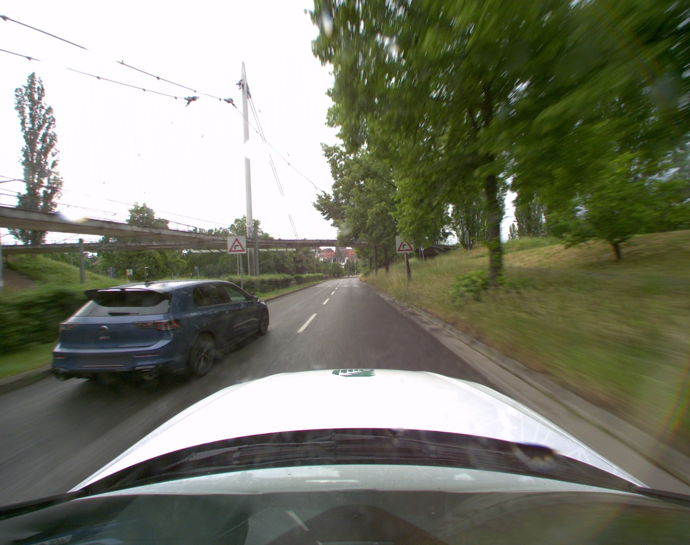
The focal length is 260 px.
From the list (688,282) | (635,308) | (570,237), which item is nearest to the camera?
(635,308)

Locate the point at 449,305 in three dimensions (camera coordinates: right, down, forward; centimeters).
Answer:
(242, 83, 626)

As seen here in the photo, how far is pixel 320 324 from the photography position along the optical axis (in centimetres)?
744

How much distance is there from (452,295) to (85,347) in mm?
6784

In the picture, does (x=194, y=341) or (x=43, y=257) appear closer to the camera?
(x=194, y=341)

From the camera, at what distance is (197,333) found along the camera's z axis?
375 cm

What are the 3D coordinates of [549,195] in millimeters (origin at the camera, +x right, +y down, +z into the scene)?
(7311, -2731, 9473)

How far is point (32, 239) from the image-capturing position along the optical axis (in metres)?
36.6

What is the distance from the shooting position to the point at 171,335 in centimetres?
325

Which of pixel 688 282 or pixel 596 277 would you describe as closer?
pixel 688 282

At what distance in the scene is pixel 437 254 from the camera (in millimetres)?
35173

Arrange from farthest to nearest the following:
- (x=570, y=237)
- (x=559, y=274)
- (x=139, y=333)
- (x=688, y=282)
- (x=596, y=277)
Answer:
(x=570, y=237) → (x=559, y=274) → (x=596, y=277) → (x=688, y=282) → (x=139, y=333)

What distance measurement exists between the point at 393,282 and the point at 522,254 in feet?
37.0

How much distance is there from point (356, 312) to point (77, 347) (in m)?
7.32

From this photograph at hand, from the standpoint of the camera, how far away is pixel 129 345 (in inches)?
108

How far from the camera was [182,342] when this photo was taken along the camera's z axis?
359 centimetres

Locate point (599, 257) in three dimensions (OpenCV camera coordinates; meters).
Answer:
(11.96, -0.63, 12.37)

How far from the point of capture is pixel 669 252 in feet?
31.5

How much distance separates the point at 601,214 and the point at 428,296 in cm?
883

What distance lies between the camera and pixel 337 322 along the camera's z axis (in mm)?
7607

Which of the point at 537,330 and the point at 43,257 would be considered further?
the point at 43,257

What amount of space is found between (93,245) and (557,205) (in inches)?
1569

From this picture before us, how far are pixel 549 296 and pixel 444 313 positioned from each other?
2.19 m
